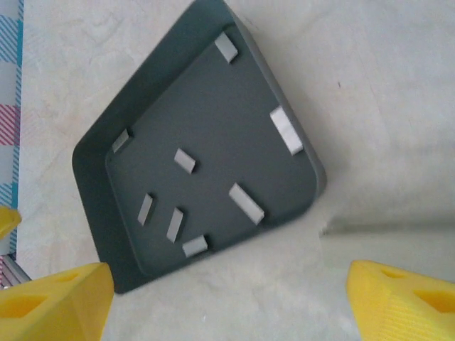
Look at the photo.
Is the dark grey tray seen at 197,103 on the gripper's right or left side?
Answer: Left.
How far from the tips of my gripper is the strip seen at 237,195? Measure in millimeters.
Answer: Around 158 millimetres.
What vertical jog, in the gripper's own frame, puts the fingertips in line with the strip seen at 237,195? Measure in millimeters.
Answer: Down by 57 millimetres.
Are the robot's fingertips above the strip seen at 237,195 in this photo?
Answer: No.
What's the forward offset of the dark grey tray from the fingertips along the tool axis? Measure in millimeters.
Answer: Around 204 millimetres.
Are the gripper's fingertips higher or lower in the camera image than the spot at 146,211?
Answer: Lower.
